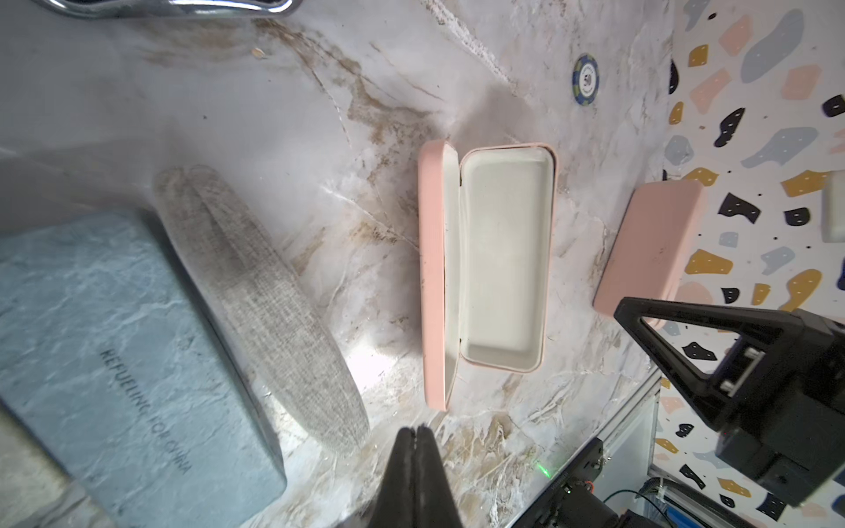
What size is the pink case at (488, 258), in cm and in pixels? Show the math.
Real size ≈ 16.1 cm
Endpoints: (488, 148), (488, 366)
Size in pixels = 366 - 148 = 218 px
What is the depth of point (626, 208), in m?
0.366
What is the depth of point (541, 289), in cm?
22.6
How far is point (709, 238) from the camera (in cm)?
43.2
